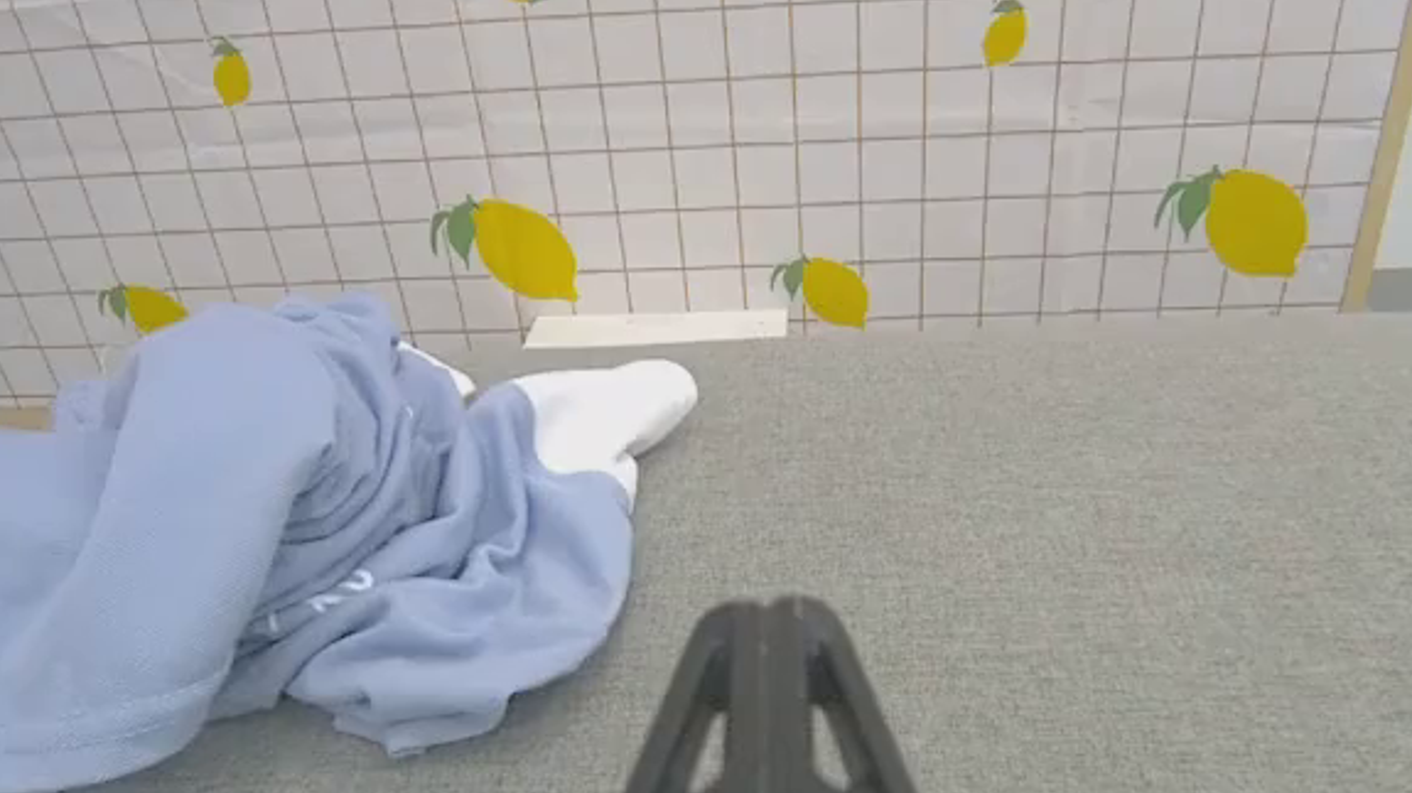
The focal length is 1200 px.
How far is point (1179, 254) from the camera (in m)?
0.955
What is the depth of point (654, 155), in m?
0.935
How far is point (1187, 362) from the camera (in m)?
0.442
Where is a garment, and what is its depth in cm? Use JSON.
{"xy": [232, 548], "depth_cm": 26.8}
